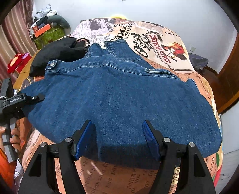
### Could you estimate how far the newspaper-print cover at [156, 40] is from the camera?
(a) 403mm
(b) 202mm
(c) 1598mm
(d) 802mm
a

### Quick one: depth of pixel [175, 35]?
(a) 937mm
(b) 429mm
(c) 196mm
b

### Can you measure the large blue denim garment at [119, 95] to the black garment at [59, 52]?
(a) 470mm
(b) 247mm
b

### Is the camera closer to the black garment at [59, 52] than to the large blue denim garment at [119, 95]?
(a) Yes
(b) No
b

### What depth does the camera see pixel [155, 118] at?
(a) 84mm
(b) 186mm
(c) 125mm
c

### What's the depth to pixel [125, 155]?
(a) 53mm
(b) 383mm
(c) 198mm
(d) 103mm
d

